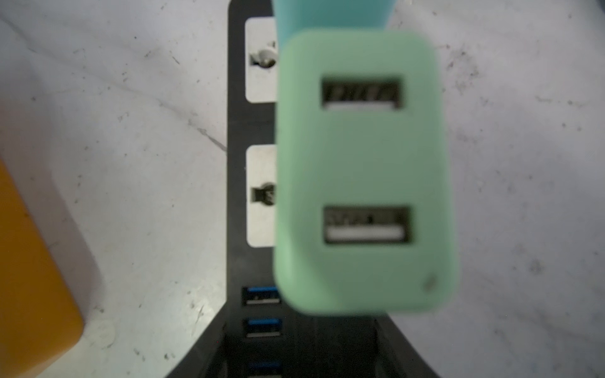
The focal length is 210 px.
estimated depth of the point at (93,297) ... 10 cm
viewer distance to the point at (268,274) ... 7 cm
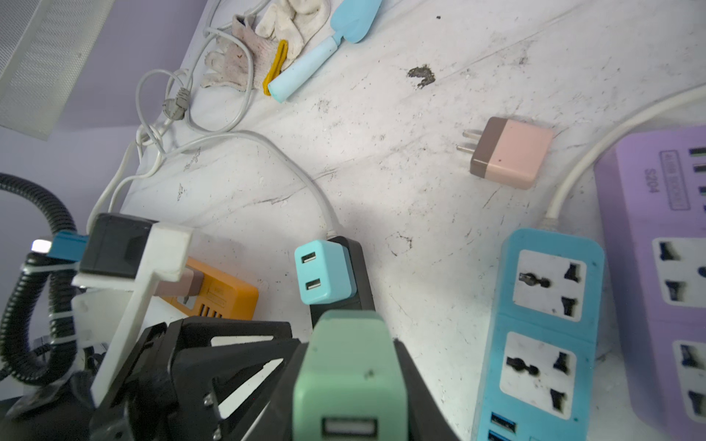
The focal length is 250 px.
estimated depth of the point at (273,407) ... 7 cm
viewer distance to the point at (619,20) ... 20 cm
